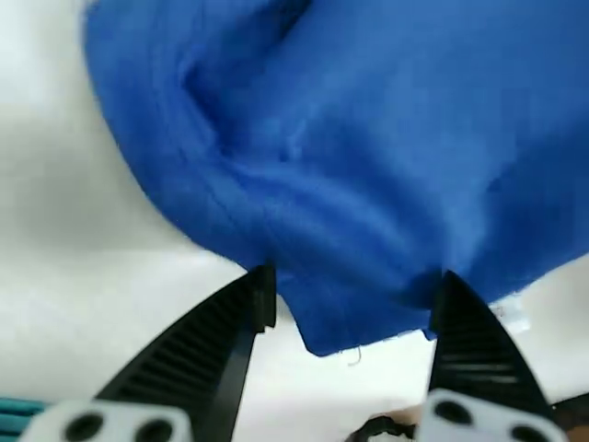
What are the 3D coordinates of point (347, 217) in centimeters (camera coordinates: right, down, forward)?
(1.6, -0.1, 12.4)

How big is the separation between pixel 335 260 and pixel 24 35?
3.82 inches

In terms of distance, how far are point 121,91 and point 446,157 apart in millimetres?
90

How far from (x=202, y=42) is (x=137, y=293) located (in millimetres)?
86

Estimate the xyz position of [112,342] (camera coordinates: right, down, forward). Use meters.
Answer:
(-0.068, 0.045, 0.156)

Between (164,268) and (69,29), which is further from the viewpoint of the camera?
(164,268)

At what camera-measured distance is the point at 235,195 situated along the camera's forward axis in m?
0.12

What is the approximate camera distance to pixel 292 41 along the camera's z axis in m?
0.10

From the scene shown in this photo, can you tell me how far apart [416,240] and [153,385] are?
8.6cm

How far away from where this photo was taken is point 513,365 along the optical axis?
0.09m

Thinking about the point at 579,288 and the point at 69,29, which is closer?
the point at 69,29

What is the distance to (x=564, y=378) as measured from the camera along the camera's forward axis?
0.23m

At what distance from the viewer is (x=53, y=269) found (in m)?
0.13

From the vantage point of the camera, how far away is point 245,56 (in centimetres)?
10.2

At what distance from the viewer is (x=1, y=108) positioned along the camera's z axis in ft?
0.33

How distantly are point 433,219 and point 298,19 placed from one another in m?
0.07

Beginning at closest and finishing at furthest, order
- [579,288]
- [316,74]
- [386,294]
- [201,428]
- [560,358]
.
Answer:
1. [201,428]
2. [316,74]
3. [386,294]
4. [579,288]
5. [560,358]

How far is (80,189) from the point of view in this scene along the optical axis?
0.381 ft

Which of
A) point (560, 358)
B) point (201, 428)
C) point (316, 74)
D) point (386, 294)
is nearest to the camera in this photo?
point (201, 428)

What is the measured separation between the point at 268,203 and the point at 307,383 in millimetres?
111

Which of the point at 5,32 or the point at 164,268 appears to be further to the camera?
the point at 164,268

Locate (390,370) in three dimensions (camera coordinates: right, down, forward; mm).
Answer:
(45, 70, 196)

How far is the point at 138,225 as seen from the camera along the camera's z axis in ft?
0.41
